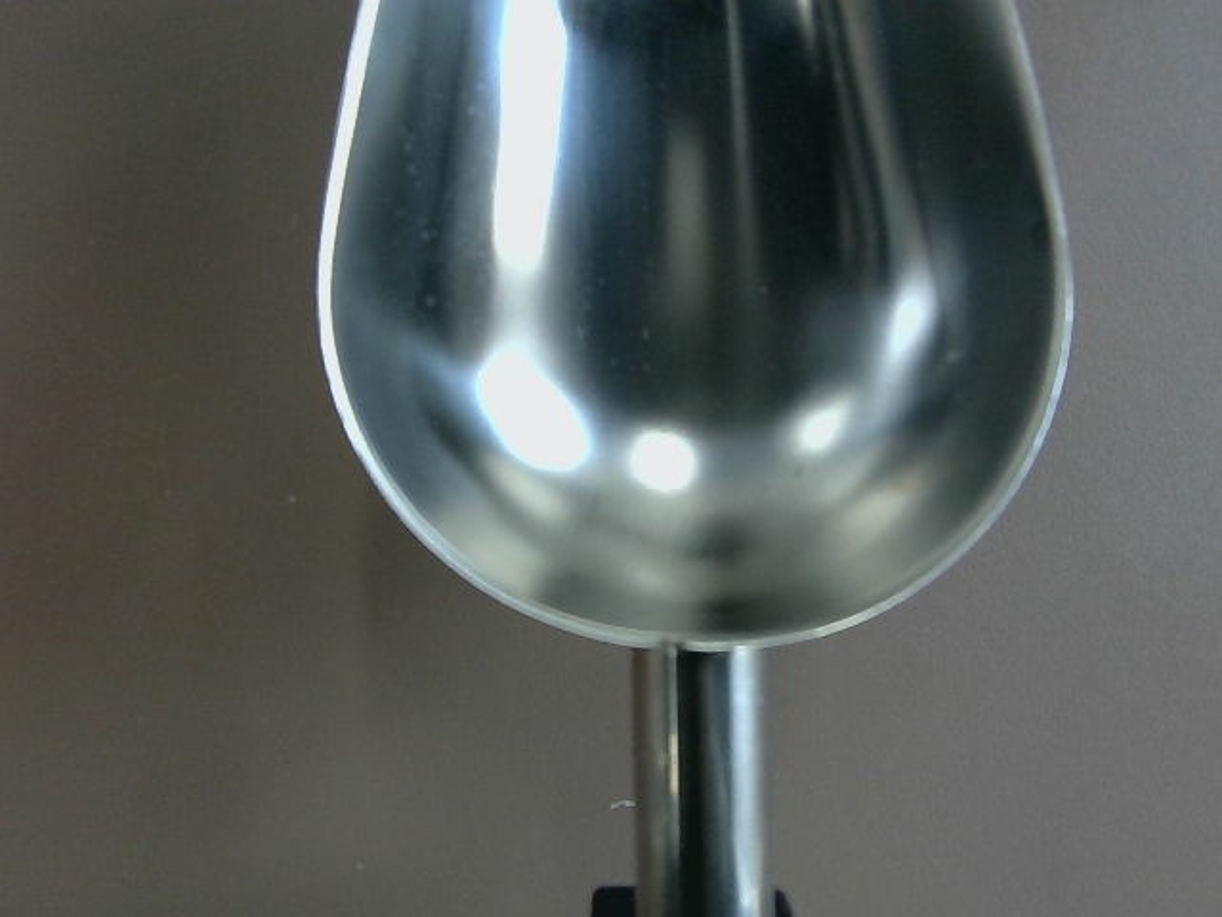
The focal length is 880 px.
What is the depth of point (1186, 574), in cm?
19.3
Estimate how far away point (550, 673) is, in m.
0.194
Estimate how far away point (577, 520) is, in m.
0.127
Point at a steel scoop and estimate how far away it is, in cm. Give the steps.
Position in the image: (694, 281)
Opposite edges: (361, 458), (1032, 458)
Size in the image = 1032 - 361 = 671 px
Actual size ≈ 9.6 cm
Distance = focal length × actual size / size in the image = 880 × 9.6 / 671 = 12.6 cm
